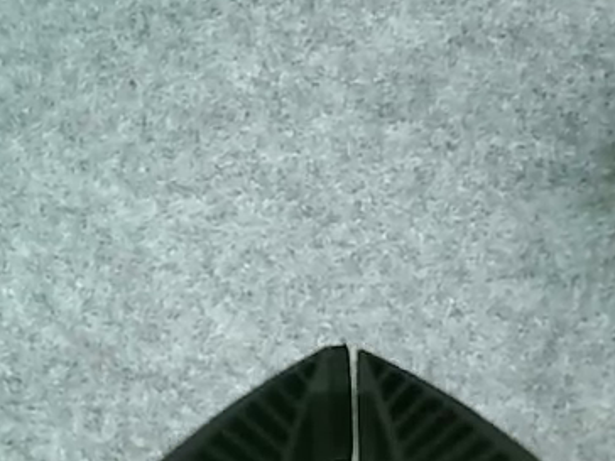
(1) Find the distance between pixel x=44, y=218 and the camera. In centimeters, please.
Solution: 21.7 cm from the camera.
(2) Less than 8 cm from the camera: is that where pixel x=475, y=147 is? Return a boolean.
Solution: false
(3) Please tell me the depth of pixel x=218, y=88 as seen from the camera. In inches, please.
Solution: Roughly 7.8 in from the viewpoint.
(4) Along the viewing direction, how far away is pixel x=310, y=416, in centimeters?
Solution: Its depth is about 11.9 cm.
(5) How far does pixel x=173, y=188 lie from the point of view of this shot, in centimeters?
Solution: Looks like 20.7 cm.
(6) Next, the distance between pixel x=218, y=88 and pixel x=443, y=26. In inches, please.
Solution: I'd say 2.3 in.
